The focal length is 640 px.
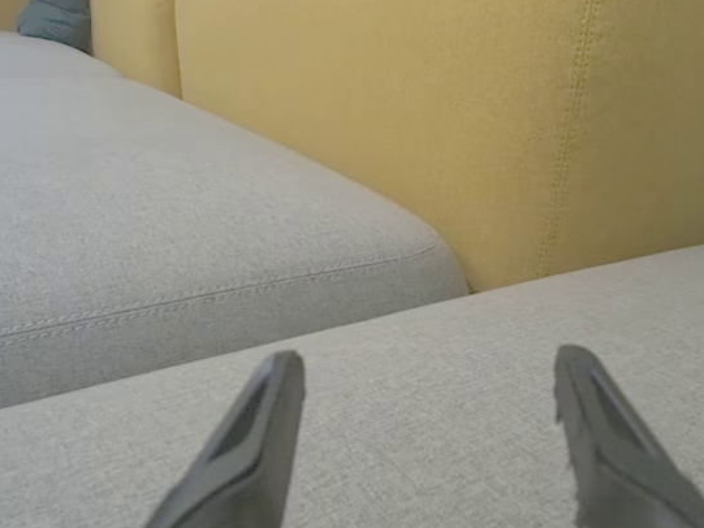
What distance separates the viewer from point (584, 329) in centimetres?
32.3

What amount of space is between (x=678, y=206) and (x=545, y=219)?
0.16 meters

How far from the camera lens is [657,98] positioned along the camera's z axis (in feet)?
1.80

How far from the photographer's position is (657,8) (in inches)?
20.43

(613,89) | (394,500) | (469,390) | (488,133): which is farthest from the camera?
(488,133)

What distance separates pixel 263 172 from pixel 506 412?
1.592ft

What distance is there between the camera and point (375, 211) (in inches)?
24.47

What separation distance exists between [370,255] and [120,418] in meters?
0.32

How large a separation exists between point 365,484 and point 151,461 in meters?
0.08

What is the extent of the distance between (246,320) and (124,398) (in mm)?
203

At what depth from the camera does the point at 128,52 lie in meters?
1.72

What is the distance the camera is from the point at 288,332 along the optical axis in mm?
489

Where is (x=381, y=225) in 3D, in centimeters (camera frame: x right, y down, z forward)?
(2.8, -3.5, 58.5)

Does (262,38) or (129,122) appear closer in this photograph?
(129,122)

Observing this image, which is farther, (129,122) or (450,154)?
(129,122)

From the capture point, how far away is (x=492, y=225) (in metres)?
0.62

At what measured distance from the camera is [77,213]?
524mm

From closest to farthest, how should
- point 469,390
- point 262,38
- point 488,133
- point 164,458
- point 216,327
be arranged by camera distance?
point 164,458 → point 469,390 → point 216,327 → point 488,133 → point 262,38

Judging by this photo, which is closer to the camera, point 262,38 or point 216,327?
point 216,327

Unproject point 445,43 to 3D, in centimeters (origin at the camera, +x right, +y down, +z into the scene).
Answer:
(9.4, -21.9, 64.4)

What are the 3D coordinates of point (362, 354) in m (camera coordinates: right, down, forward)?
(0.005, 0.044, 0.310)

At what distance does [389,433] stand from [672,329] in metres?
0.18

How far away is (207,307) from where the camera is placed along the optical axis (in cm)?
46.7
